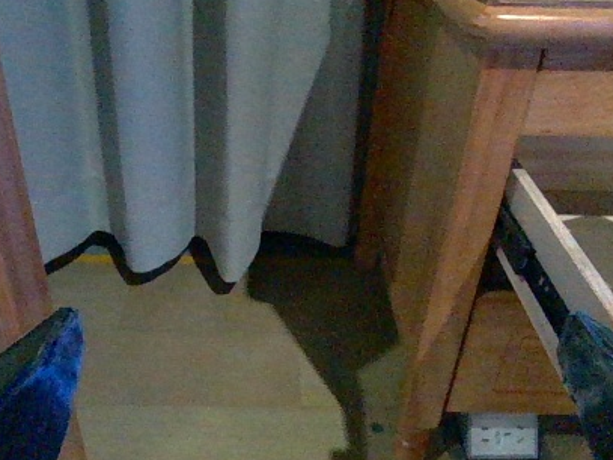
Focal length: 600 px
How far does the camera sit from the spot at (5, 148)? 37.3 centimetres.
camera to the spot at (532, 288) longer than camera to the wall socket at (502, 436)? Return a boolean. False
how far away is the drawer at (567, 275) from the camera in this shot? 35.8 centimetres.
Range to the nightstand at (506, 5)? 37.9 centimetres.
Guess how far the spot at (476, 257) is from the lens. 48.3 centimetres.
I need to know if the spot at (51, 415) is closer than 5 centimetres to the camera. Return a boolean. False
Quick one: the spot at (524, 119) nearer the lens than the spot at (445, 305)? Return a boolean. True
